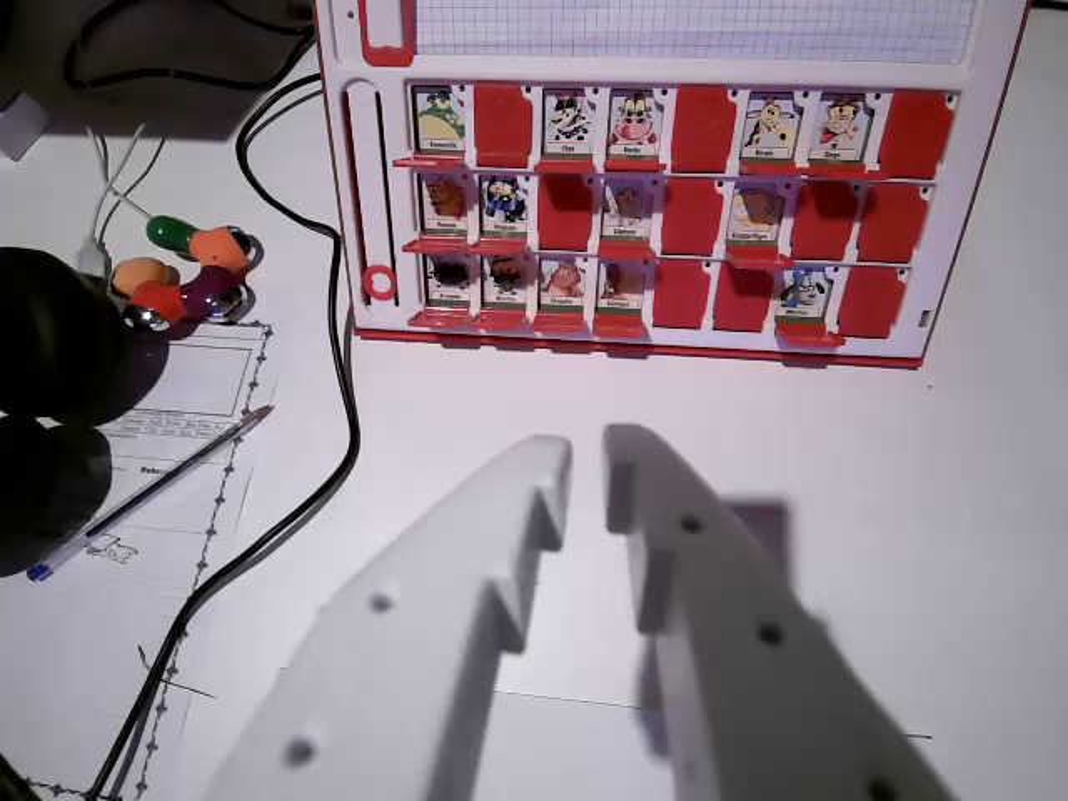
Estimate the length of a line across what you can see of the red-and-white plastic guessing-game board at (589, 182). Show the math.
True size: about 30.2 cm
Opposite edges: (337, 182), (977, 182)
Size in pixels = 977 - 337 = 640 px
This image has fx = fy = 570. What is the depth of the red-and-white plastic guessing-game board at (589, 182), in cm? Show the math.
Depth = focal length * true size / size in pixels = 570 * 30.2 / 640 = 26.9 cm
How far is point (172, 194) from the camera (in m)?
0.378
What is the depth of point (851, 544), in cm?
27.7
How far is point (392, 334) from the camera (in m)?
0.326
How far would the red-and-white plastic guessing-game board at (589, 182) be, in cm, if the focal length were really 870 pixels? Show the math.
Depth = focal length * true size / size in pixels = 870 * 30.2 / 640 = 41.1 cm
